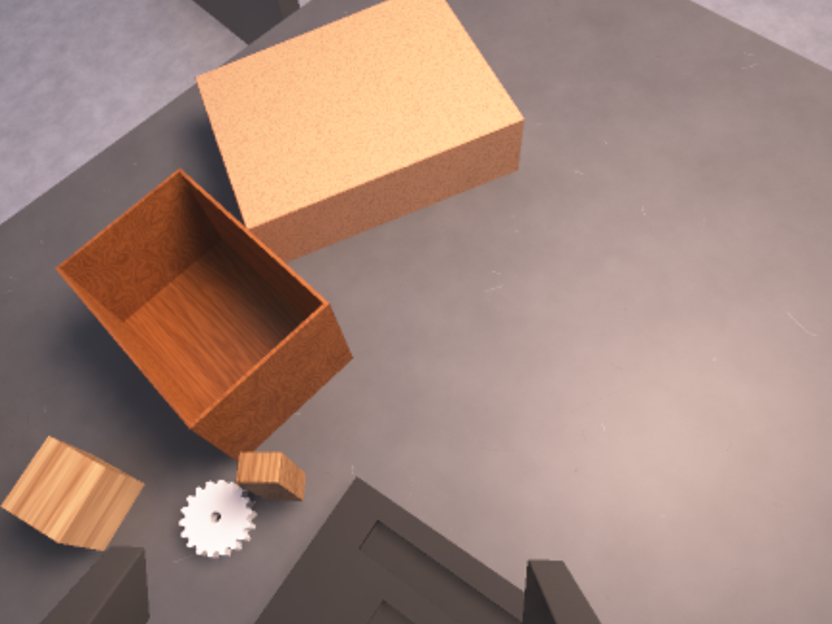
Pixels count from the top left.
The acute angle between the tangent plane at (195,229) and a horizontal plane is 90 degrees.
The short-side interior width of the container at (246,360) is 4.2 inches.
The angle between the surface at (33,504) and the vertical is 90 degrees.
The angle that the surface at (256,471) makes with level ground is 1 degree.
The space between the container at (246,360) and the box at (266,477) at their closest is 0.8 inches.
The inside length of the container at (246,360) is 6.2 inches.
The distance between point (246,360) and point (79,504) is 5.9 inches.
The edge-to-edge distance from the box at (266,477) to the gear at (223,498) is 0.3 inches.
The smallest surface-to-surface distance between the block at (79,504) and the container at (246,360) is 2.4 inches.
